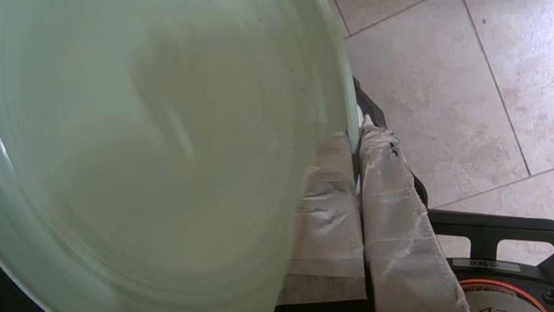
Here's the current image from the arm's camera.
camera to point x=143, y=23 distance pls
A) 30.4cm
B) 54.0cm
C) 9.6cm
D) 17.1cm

D

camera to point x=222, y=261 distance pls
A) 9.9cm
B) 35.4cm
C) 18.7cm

C

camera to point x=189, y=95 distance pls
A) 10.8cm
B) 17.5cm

B

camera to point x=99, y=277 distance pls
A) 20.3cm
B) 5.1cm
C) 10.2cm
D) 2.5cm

A

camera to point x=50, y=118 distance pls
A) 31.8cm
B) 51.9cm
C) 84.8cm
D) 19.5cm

D

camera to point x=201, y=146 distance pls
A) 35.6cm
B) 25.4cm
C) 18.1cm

C

